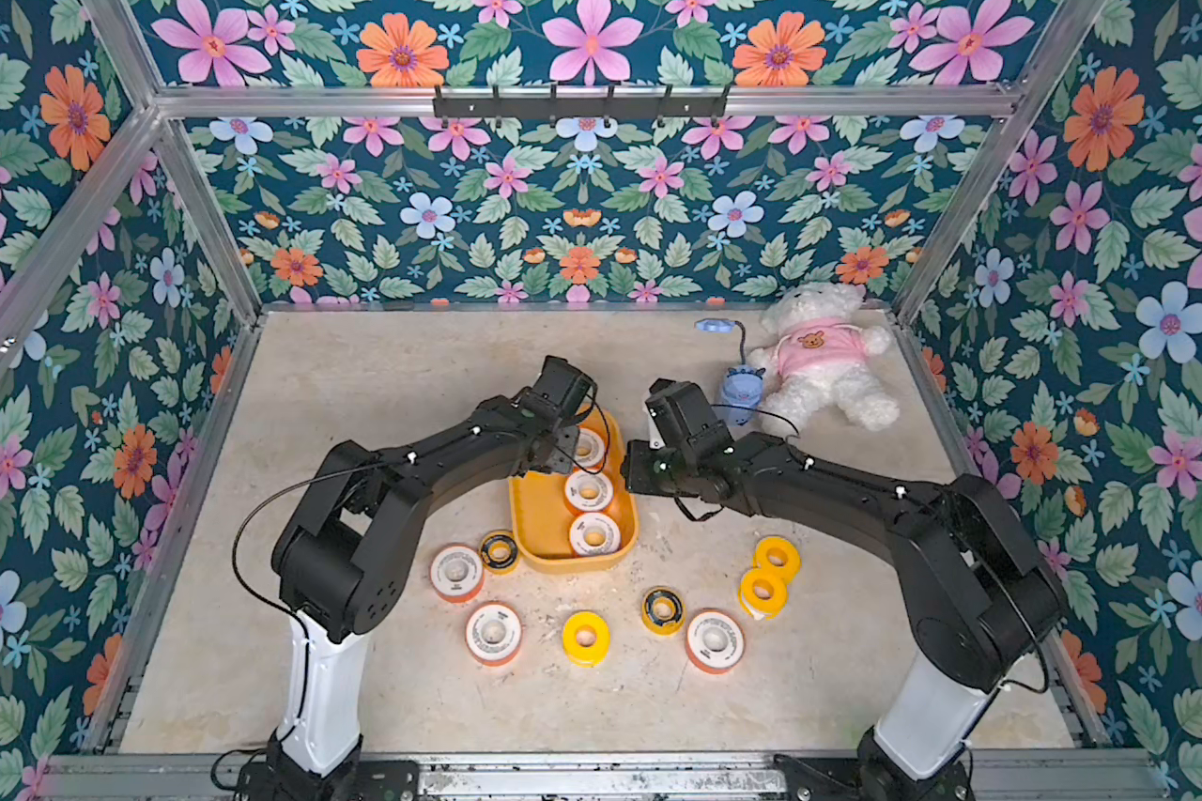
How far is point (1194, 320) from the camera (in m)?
0.724
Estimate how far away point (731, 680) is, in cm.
83.5
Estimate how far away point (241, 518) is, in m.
0.972
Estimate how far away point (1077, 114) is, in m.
0.878
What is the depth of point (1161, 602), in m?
0.770
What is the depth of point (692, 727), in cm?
80.3
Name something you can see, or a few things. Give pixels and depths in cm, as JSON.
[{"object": "white plush bear pink shirt", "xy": [818, 351], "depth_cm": 105.9}, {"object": "black hook rail", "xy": [493, 108], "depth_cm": 93.7}]
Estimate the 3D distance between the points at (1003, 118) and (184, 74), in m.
1.126
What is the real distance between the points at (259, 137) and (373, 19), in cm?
26.0
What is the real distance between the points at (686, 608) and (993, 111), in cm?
80.1
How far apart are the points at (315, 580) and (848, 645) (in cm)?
67.6
